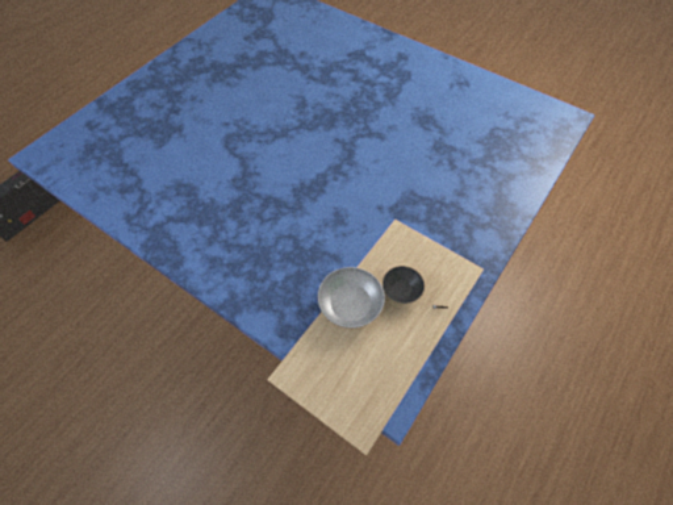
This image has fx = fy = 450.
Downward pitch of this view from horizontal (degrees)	59 degrees
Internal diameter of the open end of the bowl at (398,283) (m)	0.085 m
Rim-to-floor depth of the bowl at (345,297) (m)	0.030 m
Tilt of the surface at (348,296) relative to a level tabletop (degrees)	0 degrees
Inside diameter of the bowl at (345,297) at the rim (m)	0.133 m
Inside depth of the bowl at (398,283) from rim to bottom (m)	0.022 m
